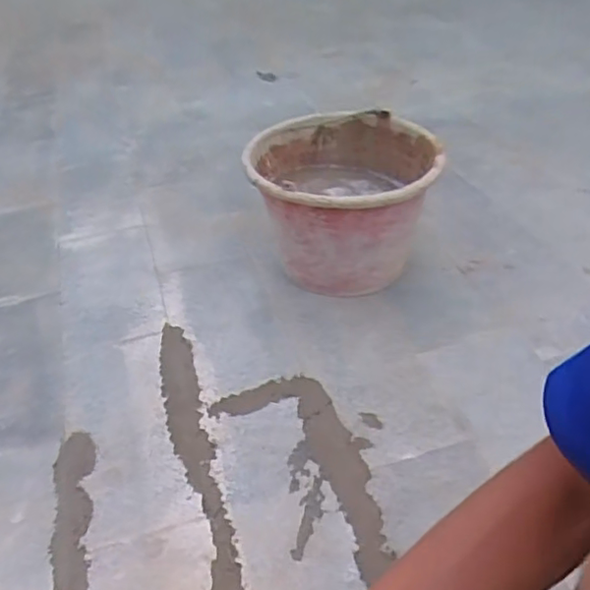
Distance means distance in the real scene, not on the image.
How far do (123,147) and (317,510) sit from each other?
1.100m

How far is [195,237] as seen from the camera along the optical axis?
1.082 m

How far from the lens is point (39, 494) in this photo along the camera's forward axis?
2.181 ft

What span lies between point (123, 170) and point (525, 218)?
0.865 metres

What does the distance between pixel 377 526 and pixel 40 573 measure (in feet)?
1.127

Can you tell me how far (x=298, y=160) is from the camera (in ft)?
3.302

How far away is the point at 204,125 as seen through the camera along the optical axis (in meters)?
1.511

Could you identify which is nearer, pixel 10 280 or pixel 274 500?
pixel 274 500

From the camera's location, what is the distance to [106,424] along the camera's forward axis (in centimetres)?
73.9

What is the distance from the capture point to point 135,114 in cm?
156.1

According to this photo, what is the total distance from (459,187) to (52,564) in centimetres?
91.9

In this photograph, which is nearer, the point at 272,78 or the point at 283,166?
the point at 283,166

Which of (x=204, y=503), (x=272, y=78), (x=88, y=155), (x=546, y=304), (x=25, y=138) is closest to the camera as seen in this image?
(x=204, y=503)

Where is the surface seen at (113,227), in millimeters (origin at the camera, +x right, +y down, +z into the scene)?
(-352, -131, 1142)

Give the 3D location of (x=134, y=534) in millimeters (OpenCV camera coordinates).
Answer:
(-169, 252, 620)

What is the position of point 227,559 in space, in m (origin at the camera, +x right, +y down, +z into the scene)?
(-0.068, 0.266, 0.592)

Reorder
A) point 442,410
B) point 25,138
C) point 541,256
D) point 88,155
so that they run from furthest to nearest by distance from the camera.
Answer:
1. point 25,138
2. point 88,155
3. point 541,256
4. point 442,410

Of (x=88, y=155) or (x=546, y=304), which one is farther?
(x=88, y=155)

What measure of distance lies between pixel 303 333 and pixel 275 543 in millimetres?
316

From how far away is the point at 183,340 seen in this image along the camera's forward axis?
85.6 centimetres

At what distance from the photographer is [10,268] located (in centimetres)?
104.4

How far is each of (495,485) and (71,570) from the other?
0.438 metres

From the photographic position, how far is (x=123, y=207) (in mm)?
1206
